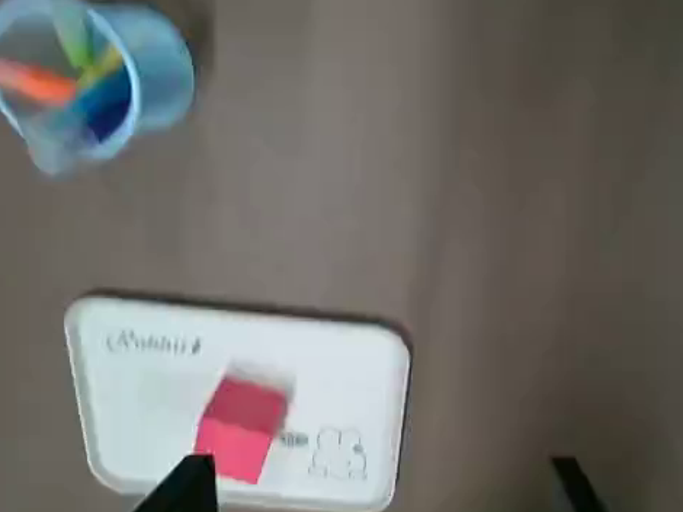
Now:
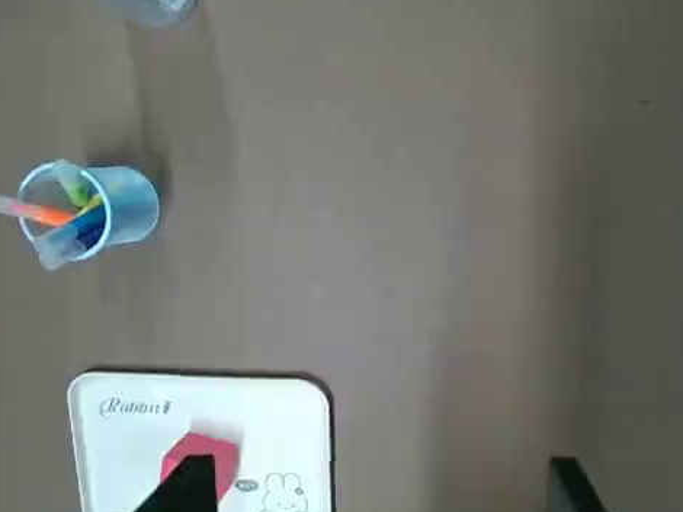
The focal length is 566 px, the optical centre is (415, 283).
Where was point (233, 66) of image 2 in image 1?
out of view
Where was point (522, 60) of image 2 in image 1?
out of view
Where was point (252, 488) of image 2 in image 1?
[300, 442]
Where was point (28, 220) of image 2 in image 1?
[4, 88]
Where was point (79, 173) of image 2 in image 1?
[84, 14]
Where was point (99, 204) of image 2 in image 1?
[119, 71]
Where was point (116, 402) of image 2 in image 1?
[129, 335]
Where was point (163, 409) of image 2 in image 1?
[191, 348]
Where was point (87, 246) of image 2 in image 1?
[100, 135]
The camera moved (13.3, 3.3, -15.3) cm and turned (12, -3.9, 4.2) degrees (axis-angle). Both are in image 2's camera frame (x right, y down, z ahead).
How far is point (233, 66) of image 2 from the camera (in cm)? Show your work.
Same point in image 1: out of view, so can't triangulate
Depth by eye: about 57.4 cm
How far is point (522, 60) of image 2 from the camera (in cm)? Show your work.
Same point in image 1: out of view, so can't triangulate
Depth by eye: about 55.8 cm
